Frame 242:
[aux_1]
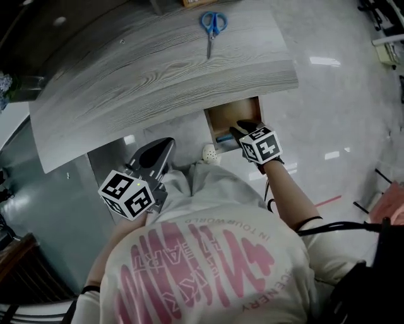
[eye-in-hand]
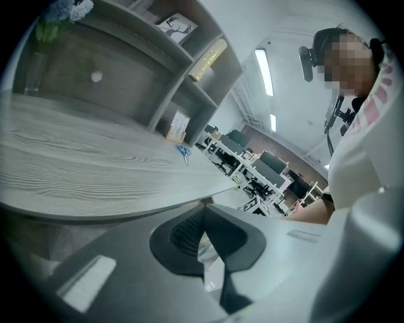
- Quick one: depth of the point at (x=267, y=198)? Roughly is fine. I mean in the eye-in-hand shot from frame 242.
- Depth: 307 cm.
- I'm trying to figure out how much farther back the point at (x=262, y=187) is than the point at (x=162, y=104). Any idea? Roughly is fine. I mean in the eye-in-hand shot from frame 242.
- Roughly 238 cm farther from the camera.
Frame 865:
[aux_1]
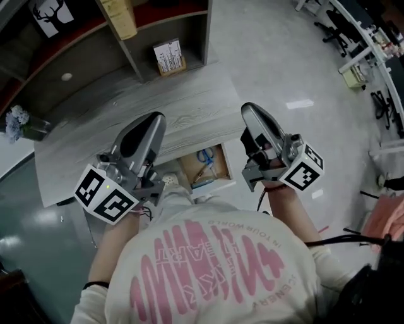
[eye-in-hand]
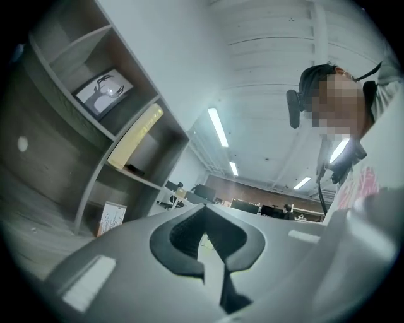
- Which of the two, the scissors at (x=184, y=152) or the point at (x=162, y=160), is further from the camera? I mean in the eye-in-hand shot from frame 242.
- That's the scissors at (x=184, y=152).
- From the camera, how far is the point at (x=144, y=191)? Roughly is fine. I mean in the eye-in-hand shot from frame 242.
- Roughly 14 cm.
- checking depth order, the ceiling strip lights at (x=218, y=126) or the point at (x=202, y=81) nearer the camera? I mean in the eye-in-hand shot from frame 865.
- I'd say the point at (x=202, y=81).
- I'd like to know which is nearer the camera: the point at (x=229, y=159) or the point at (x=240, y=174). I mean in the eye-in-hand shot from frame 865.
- The point at (x=229, y=159) is closest.
